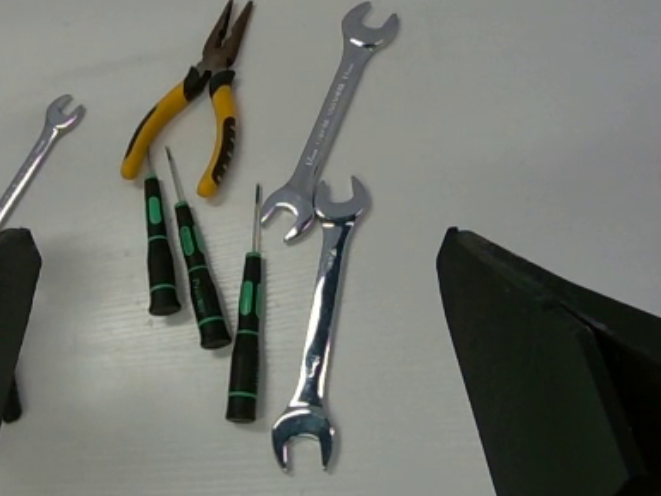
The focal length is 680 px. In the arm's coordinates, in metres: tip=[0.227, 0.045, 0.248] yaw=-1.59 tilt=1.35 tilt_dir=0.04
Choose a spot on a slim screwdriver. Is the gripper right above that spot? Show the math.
Slim screwdriver: pixel (160, 256)
Going straight down, the gripper lands at: (363, 399)
Error right in the picture ≈ -0.116 m
Error up in the picture ≈ 0.087 m
Picture right, in the arm's axes = (cos(yaw), sin(yaw)) = (cos(-1.59), sin(-1.59)) = (-0.019, -1.000)
Picture up, in the arm's axes = (-sin(yaw), cos(yaw)) = (1.000, -0.019)
Move = error right * picture right + error up * picture up = -0.116 * (-0.019, -1.000) + 0.087 * (1.000, -0.019) = (0.089, 0.114) m
New position = tip + move = (0.227, 0.045) + (0.089, 0.114) = (0.316, 0.159) m
Length of the move = sqrt(0.089^2 + 0.114^2) = 0.145 m
Lined up (within 0.02 m)? 0.145 >= 0.02, so no
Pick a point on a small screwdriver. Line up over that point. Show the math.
Small screwdriver: pixel (201, 289)
Going straight down, the gripper lands at: (363, 399)
Error right in the picture ≈ -0.089 m
Error up in the picture ≈ 0.063 m
Picture right, in the arm's axes = (cos(yaw), sin(yaw)) = (cos(-1.59), sin(-1.59)) = (-0.019, -1.000)
Picture up, in the arm's axes = (-sin(yaw), cos(yaw)) = (1.000, -0.019)
Move = error right * picture right + error up * picture up = -0.089 * (-0.019, -1.000) + 0.063 * (1.000, -0.019) = (0.065, 0.088) m
New position = tip + move = (0.227, 0.045) + (0.065, 0.088) = (0.292, 0.133) m
Length of the move = sqrt(0.065^2 + 0.088^2) = 0.109 m
Lined up before the move (within 0.02 m)? 0.109 >= 0.02, so no
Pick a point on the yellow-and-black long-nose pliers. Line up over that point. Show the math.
Yellow-and-black long-nose pliers: pixel (213, 74)
Going straight down, the gripper lands at: (363, 399)
Error right in the picture ≈ -0.085 m
Error up in the picture ≈ 0.218 m
Picture right, in the arm's axes = (cos(yaw), sin(yaw)) = (cos(-1.59), sin(-1.59)) = (-0.019, -1.000)
Picture up, in the arm's axes = (-sin(yaw), cos(yaw)) = (1.000, -0.019)
Move = error right * picture right + error up * picture up = -0.085 * (-0.019, -1.000) + 0.218 * (1.000, -0.019) = (0.220, 0.081) m
New position = tip + move = (0.227, 0.045) + (0.220, 0.081) = (0.447, 0.126) m
Length of the move = sqrt(0.220^2 + 0.081^2) = 0.234 m
Lined up before the move (within 0.02 m)? 0.234 >= 0.02, so no
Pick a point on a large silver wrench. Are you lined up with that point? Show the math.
Large silver wrench: pixel (363, 40)
Going straight down, the gripper lands at: (363, 399)
Error right in the picture ≈ 0.020 m
Error up in the picture ≈ 0.232 m
Picture right, in the arm's axes = (cos(yaw), sin(yaw)) = (cos(-1.59), sin(-1.59)) = (-0.019, -1.000)
Picture up, in the arm's axes = (-sin(yaw), cos(yaw)) = (1.000, -0.019)
Move = error right * picture right + error up * picture up = 0.020 * (-0.019, -1.000) + 0.232 * (1.000, -0.019) = (0.232, -0.024) m
New position = tip + move = (0.227, 0.045) + (0.232, -0.024) = (0.459, 0.021) m
Length of the move = sqrt(0.232^2 + (-0.024)^2) = 0.233 m
Lined up (within 0.02 m)? 0.233 >= 0.02, so no
